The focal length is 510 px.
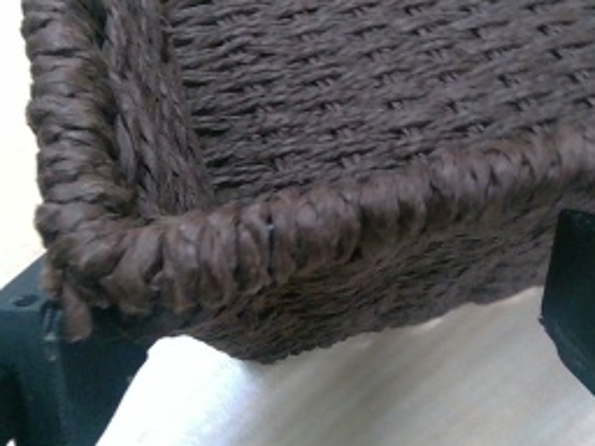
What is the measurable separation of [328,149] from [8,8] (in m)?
0.161

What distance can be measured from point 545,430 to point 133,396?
0.445 feet

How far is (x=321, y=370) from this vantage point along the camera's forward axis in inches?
6.59

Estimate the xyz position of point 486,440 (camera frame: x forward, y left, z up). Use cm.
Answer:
(15.6, -6.1, -7.0)

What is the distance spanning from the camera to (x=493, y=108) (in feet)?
0.629

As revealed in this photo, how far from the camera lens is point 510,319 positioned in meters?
0.169

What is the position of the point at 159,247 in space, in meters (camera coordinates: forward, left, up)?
(0.074, 0.020, -0.004)

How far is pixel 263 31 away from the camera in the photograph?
208 millimetres

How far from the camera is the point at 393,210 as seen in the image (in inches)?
2.99

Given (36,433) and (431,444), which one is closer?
(36,433)

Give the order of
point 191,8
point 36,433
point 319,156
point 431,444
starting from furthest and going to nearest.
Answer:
1. point 191,8
2. point 319,156
3. point 431,444
4. point 36,433

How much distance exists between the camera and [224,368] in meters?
0.170

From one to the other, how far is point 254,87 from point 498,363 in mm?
134

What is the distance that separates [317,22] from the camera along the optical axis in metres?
0.210

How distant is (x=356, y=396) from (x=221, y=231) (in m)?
0.110

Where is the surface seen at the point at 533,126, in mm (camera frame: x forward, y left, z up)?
(188, -89, 36)

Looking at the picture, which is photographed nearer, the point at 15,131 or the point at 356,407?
the point at 356,407

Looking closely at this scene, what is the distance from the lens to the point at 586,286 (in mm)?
86

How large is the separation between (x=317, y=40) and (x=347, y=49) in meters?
0.013

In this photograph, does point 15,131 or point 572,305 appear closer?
point 572,305

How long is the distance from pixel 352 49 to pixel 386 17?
2.3 centimetres

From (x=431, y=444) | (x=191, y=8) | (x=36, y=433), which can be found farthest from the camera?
(x=191, y=8)

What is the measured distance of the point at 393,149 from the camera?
18.6 cm
